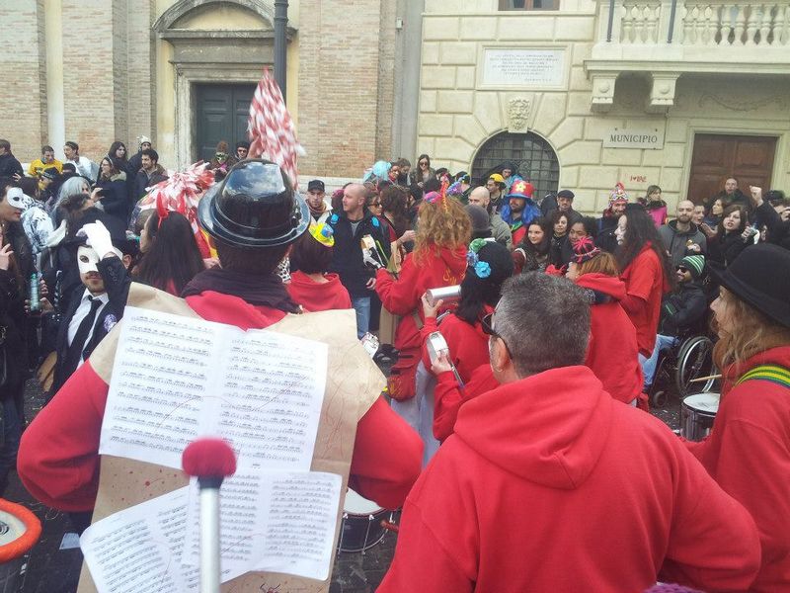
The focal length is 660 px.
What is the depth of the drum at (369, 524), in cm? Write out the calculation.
Edges: (350, 488), (350, 552)
True span ≈ 29.8 cm
Apparent span = 552 − 488 = 64 px
Distance from the camera = focal length × true span / apparent span = 660 × 29.8 / 64 = 307.3 cm
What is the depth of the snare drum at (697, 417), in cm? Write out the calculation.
Edges: (699, 393), (699, 441)
True span ≈ 23.5 cm
Apparent span = 441 − 393 = 48 px
Distance from the camera = focal length × true span / apparent span = 660 × 23.5 / 48 = 323.1 cm
